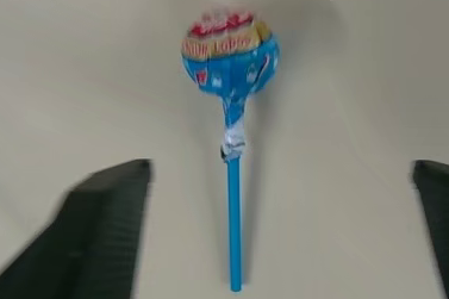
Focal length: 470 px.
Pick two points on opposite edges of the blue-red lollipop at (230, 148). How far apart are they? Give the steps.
Actual size ≈ 8.7 cm
Opposite edges: (230, 11), (230, 287)
Apparent size = 287 − 11 = 276 px
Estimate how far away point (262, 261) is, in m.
0.15
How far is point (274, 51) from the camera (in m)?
0.13
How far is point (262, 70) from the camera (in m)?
0.13
